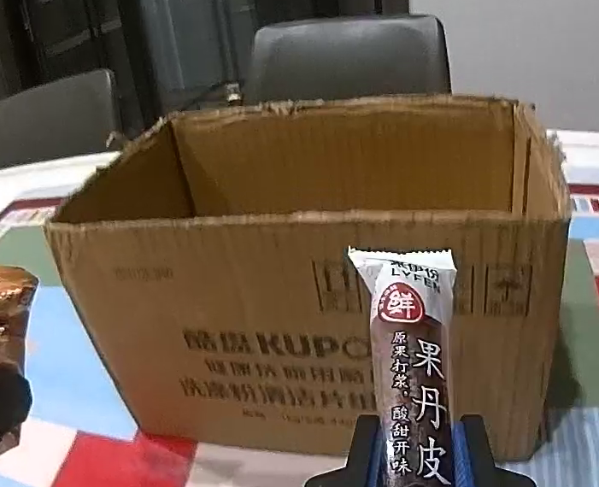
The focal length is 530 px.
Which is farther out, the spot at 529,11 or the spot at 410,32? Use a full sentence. Ranking the spot at 529,11 and the spot at 410,32 by depth, the farther comes out as the spot at 529,11.
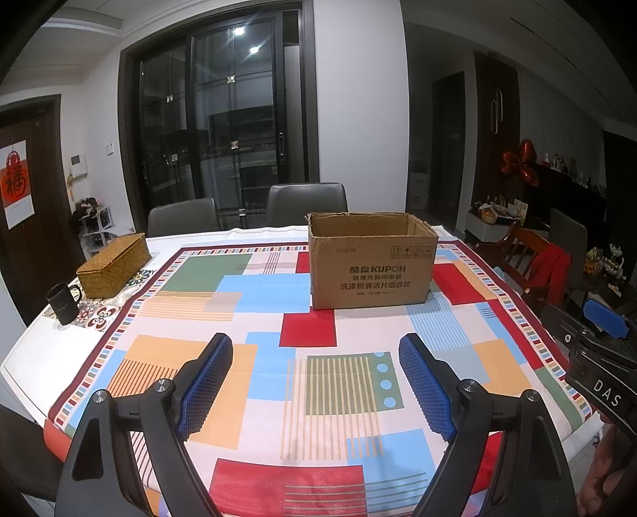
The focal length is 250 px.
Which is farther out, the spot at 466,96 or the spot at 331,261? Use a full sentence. Ranking the spot at 466,96 and the spot at 331,261 by depth, the farther comes out as the spot at 466,96.
